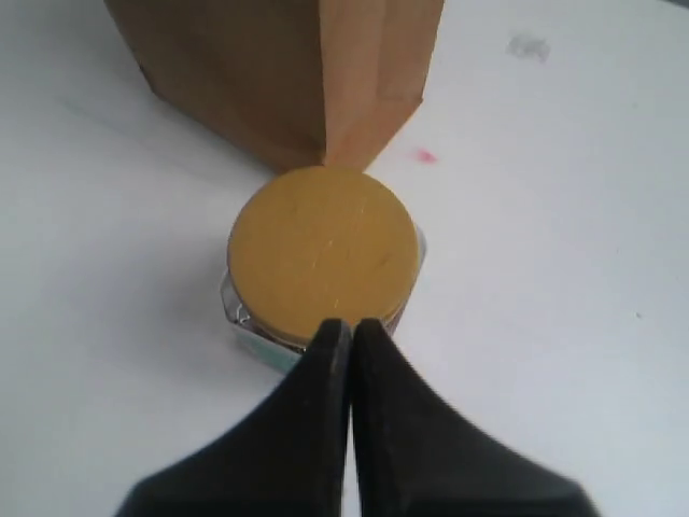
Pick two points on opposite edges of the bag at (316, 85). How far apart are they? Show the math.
True size ≈ 23.5 cm
Edges: (150, 85), (423, 85)
Size in pixels = 423 − 150 = 273 px
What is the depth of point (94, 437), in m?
0.370
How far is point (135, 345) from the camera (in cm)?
39.5
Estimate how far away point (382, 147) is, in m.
0.464
